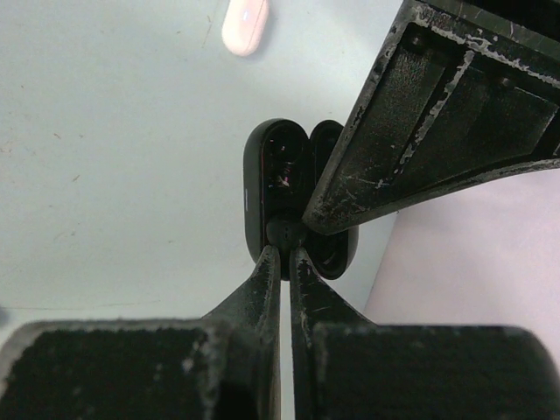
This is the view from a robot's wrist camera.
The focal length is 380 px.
Q: Estimate how far from the lens pixel [388, 263] is.
A: 60.6cm.
Q: Judge whether pixel [199, 235] lies more than 22cm away from the camera. Return a boolean.
A: True
Q: Between pixel [360, 98] and pixel [31, 80], how much farther out is the latter?
A: Pixel [31, 80] is 16.9cm farther back.
Q: Which is nearer to us in this shot, pixel [3, 74] or pixel [511, 66]?
A: Pixel [511, 66] is nearer.
Q: distance from camera to pixel [235, 255]?
A: 44.1cm.
